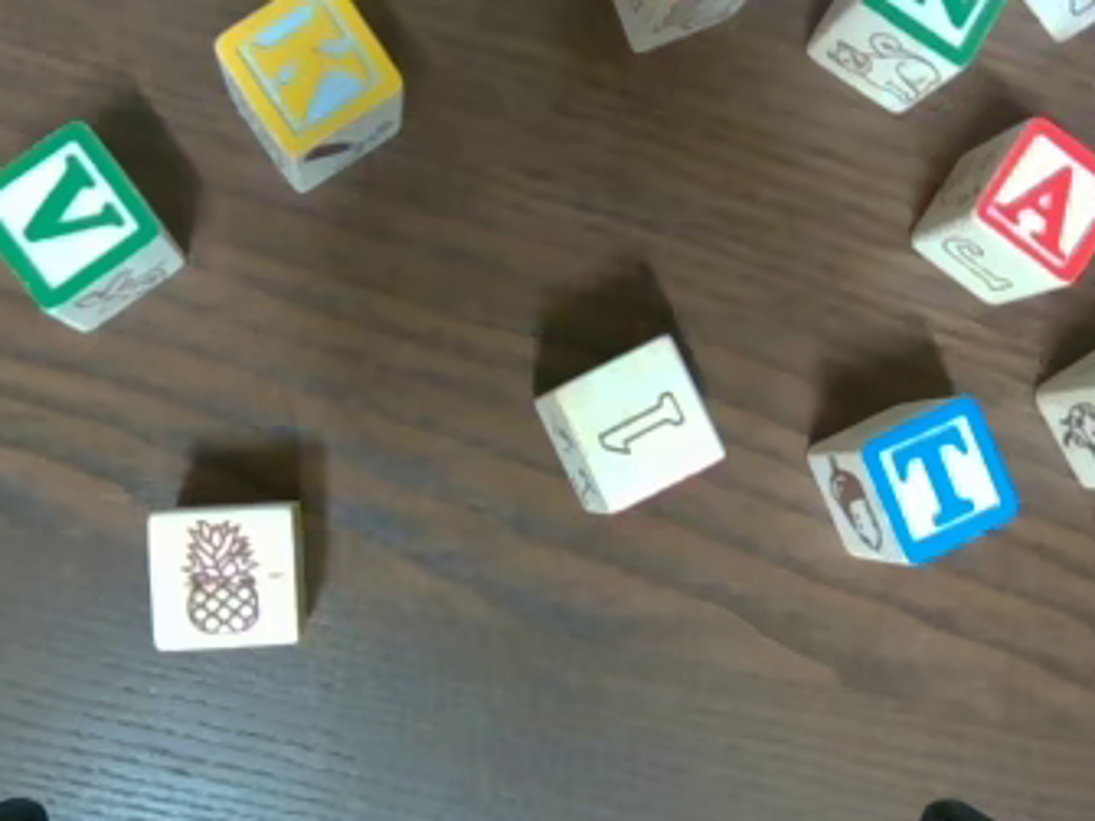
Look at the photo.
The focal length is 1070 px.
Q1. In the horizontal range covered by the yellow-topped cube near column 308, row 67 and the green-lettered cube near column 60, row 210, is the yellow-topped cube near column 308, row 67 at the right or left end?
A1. right

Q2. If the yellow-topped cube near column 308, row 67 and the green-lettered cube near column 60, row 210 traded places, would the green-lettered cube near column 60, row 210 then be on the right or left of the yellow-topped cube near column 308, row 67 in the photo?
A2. right

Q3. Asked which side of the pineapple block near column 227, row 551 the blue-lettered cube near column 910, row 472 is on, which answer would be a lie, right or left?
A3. left

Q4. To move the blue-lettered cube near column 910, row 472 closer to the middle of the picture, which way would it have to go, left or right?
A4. left

